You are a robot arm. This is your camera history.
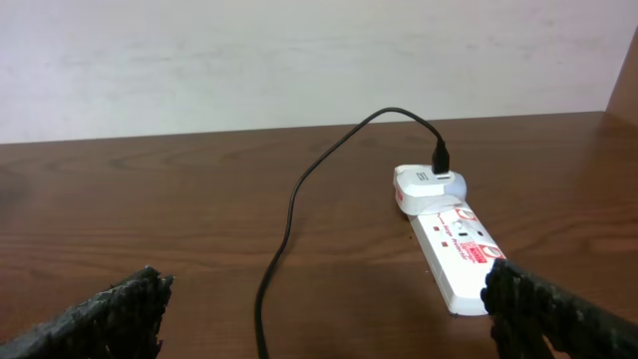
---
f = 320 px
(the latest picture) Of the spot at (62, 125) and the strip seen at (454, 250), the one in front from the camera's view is the strip seen at (454, 250).
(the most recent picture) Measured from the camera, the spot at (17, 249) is 36.4 cm away.
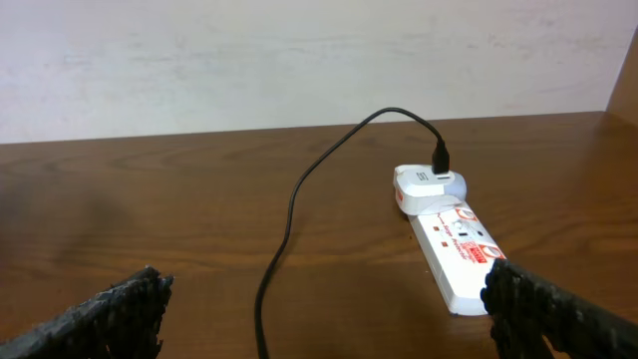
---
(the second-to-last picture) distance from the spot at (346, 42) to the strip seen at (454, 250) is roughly 39.5 cm
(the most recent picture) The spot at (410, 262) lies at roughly 31.3 cm from the camera.
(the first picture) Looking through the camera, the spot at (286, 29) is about 52.9 cm away.
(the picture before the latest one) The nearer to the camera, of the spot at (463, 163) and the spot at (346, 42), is the spot at (463, 163).
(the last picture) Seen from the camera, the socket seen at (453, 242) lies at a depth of 29.3 cm.
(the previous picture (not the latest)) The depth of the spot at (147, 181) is 47.4 cm.
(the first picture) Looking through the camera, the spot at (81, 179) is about 49.5 cm away.
